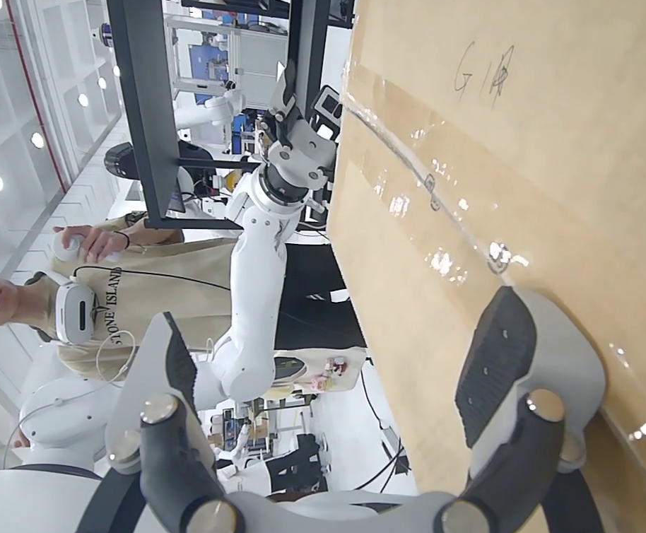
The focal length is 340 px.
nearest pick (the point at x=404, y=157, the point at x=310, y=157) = The point at x=404, y=157.
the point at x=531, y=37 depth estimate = 0.093 meters.
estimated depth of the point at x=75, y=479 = 0.422 meters.
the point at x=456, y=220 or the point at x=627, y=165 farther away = The point at x=456, y=220.
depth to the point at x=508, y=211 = 0.110 meters.
